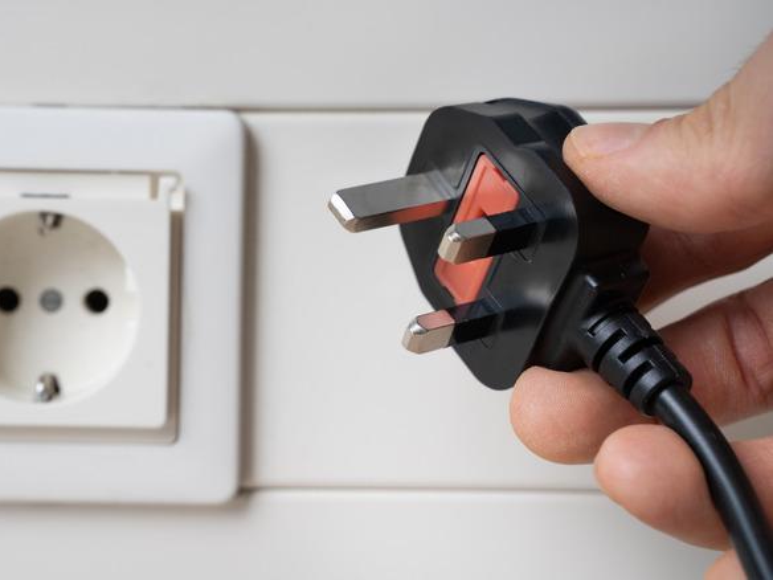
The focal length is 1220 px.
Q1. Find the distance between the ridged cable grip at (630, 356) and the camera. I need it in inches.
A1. Around 7.2 inches.

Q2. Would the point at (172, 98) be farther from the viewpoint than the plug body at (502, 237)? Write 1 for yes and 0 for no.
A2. 1

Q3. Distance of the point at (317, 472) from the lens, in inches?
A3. I'd estimate 9.5 inches.

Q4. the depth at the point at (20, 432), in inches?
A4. 9.2 inches.

